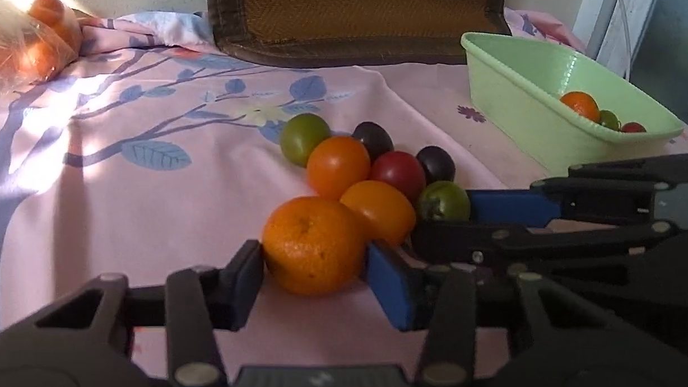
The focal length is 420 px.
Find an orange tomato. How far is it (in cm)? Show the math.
Position in the image: (339, 160)
Opposite edges: (309, 185), (363, 145)
Span in the image = sqrt((363 - 309)^2 + (185 - 145)^2) = 67 px
Actual span: about 3.3 cm
Depth = focal length * actual span / span in the image = 420 * 3.3 / 67 = 20.7 cm
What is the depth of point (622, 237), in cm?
11.1
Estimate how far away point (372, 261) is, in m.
0.14
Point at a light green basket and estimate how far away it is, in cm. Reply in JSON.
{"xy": [520, 79], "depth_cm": 25.8}
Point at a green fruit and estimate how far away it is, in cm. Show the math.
Position in the image: (302, 133)
Opposite edges: (285, 157), (319, 116)
Span in the image = sqrt((319 - 285)^2 + (157 - 116)^2) = 53 px
Actual span: about 2.9 cm
Depth = focal length * actual span / span in the image = 420 * 2.9 / 53 = 23.0 cm
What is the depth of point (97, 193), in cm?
18.6
